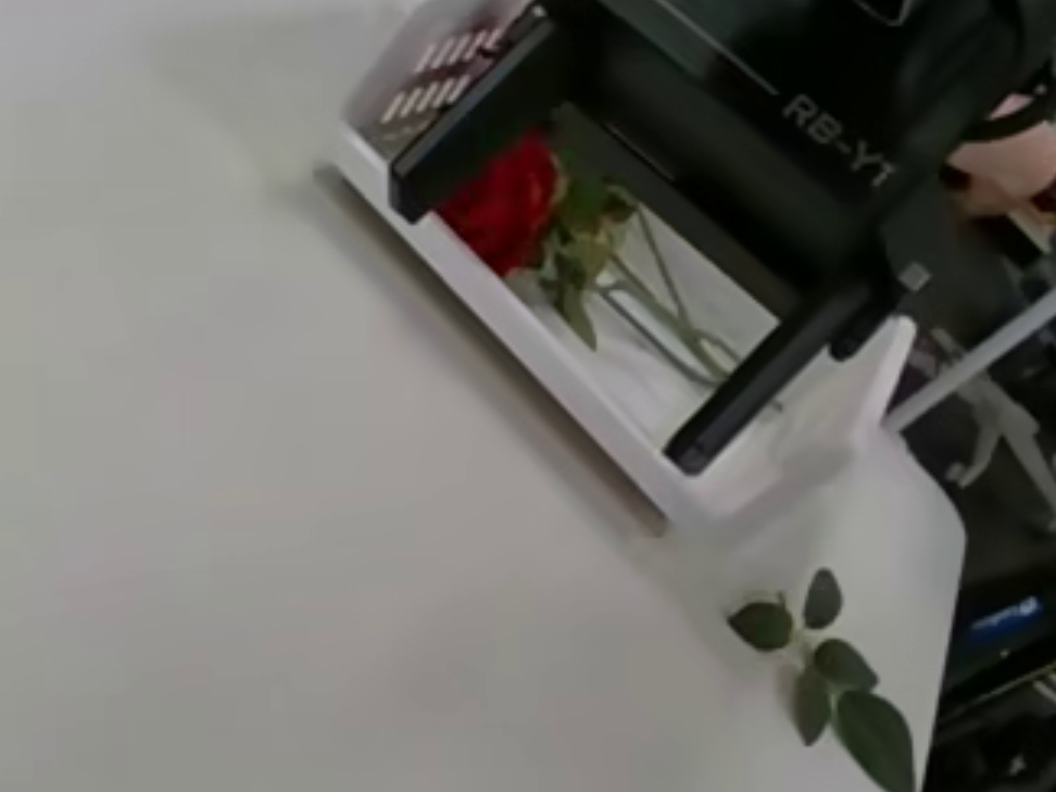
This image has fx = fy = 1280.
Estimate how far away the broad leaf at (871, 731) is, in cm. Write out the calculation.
True size ≈ 6.3 cm
Opposite edges: (839, 699), (915, 775)
Apparent size = √((915 − 839)² + (775 − 699)²) = 107 px
Distance from the camera = focal length × true size / apparent size = 1280 × 6.3 / 107 = 75.4 cm
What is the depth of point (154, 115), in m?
0.712
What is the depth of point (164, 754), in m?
0.461
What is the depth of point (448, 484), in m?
0.663
